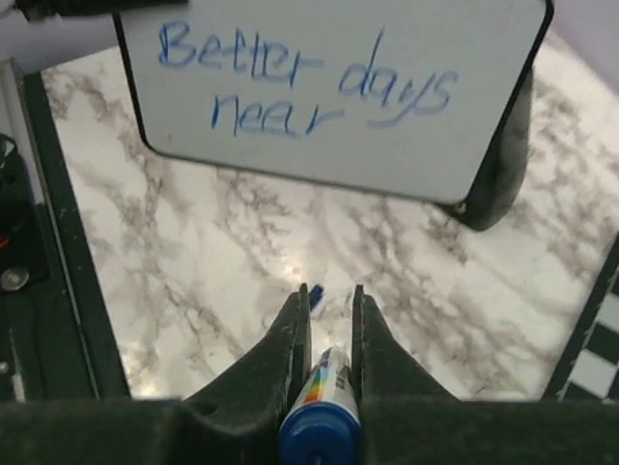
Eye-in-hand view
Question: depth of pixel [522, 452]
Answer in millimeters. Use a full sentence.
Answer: The range from the camera to pixel [522, 452] is 31mm.

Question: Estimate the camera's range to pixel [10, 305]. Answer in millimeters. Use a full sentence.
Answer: From the lens, pixel [10, 305] is about 612mm away.

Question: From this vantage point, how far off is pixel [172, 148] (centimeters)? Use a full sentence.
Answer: The distance from the camera to pixel [172, 148] is 48.1cm.

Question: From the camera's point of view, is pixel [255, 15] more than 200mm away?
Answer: yes

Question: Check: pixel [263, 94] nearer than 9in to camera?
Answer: no

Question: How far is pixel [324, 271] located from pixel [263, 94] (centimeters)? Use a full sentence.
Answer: The distance separating pixel [324, 271] and pixel [263, 94] is roughly 24.2cm.

